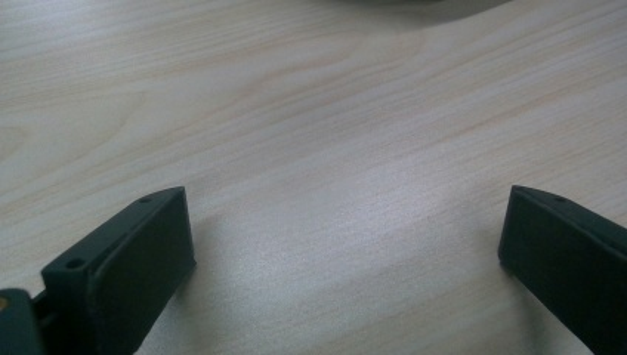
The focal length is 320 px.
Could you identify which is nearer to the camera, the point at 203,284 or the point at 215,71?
the point at 203,284

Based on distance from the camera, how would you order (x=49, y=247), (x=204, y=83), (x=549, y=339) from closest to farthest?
(x=549, y=339)
(x=49, y=247)
(x=204, y=83)

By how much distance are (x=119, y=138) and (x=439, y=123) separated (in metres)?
0.135

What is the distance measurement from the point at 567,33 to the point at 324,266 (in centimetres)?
16.6

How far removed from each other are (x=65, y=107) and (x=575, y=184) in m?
0.215

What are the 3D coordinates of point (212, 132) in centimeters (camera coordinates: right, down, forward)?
(-4.2, -1.9, 13.4)

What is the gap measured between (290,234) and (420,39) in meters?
0.113

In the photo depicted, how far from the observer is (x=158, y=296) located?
0.073m

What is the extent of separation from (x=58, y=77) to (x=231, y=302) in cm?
13.1

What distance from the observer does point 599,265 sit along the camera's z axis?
6.2 centimetres

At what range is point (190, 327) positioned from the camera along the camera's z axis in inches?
4.06

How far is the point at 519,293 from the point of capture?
0.340 feet

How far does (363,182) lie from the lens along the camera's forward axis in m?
0.125

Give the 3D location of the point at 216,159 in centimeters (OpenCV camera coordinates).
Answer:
(-3.9, -0.8, 12.9)

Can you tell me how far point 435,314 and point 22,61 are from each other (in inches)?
8.17

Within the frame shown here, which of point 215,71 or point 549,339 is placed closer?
point 549,339

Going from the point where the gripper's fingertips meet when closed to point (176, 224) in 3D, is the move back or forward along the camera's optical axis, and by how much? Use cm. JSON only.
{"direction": "back", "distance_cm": 3.1}

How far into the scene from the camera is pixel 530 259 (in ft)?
0.265

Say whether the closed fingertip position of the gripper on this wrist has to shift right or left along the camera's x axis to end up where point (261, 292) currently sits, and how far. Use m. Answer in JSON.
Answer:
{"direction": "left", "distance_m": 0.028}

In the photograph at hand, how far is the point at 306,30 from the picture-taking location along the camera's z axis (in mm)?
160

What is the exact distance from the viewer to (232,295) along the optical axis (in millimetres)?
108

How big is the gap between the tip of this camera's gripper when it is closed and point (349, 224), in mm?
17

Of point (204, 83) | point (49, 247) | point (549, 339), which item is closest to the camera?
point (549, 339)

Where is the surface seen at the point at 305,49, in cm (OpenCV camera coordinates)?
(-0.4, -6.1, 15.2)

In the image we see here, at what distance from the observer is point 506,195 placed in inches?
4.85

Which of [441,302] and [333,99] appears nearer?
[441,302]

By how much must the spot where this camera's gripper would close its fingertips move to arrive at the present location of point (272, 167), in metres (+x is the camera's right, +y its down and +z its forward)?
(-0.026, -0.006, 0.016)
